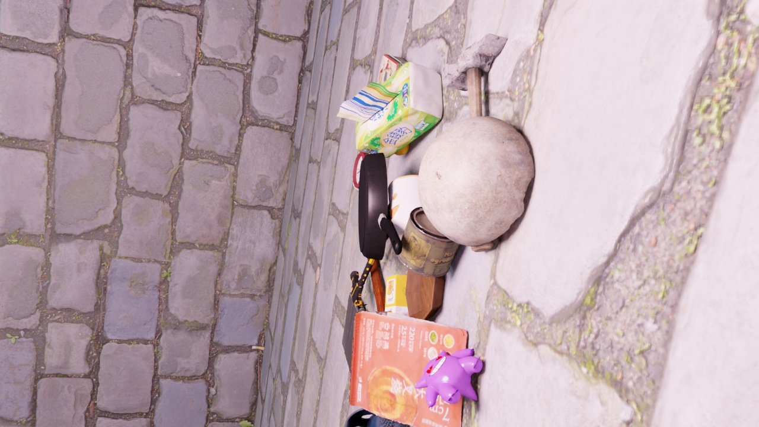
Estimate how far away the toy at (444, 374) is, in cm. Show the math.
Edge pixels: (414, 387), (473, 387)
Physical size ≈ 8.2 cm
Size in the image = 473 - 414 = 59 px
Focal length ≈ 540 px
Distance = focal length × physical size / size in the image = 540 × 8.2 / 59 = 75.1 cm
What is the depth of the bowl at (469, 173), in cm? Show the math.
Edge pixels: (476, 117), (476, 245)
Physical size ≈ 17.2 cm
Size in the image = 245 - 117 = 128 px
Distance = focal length × physical size / size in the image = 540 × 17.2 / 128 = 72.6 cm
